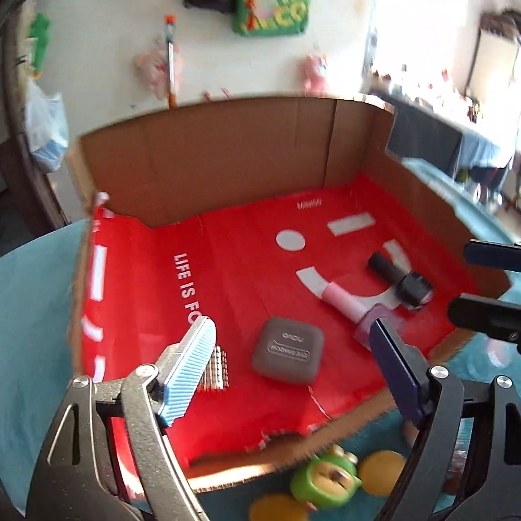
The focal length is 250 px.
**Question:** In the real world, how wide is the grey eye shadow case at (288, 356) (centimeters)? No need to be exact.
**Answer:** 5 centimeters

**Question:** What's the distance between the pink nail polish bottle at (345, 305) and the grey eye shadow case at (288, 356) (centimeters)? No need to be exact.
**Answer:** 7 centimeters

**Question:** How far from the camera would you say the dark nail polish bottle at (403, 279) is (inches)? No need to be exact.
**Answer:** 9 inches

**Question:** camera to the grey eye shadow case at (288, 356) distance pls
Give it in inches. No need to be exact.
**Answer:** 6 inches

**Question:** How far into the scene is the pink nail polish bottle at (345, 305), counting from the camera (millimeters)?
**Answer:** 205 millimeters

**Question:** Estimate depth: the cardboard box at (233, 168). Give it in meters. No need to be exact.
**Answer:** 0.26 meters

